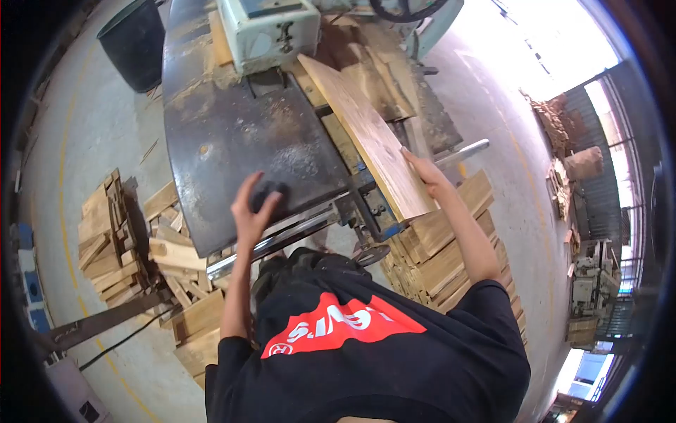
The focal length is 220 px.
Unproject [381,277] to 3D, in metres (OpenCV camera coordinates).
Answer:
(0.295, 0.408, 1.381)

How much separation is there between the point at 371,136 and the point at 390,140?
0.297 feet

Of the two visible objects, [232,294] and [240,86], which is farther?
[240,86]

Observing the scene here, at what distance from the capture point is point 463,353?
170 millimetres

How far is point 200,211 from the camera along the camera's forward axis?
491 millimetres

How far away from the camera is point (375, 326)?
0.822 feet

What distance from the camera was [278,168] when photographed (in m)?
0.557

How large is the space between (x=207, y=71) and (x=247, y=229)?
594 millimetres

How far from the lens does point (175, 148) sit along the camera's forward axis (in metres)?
0.488

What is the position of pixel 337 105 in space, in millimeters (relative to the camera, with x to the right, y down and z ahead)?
(1, -226, 405)

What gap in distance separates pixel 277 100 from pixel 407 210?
0.510 m

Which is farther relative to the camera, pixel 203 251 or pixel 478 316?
pixel 203 251

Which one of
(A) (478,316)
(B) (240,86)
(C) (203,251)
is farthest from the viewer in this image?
(B) (240,86)

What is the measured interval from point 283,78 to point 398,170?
1.656 feet

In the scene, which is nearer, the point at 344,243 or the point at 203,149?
the point at 203,149

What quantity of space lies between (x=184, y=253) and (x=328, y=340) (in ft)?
4.196

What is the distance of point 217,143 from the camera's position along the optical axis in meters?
0.522

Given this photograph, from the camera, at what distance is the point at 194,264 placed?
3.585 feet

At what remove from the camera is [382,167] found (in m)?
0.371

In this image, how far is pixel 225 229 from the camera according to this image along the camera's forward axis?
1.655ft

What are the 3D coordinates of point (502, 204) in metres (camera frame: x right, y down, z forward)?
(1.837, -0.131, 1.877)

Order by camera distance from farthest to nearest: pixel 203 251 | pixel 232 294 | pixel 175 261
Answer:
pixel 175 261
pixel 203 251
pixel 232 294

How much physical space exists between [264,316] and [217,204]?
311mm
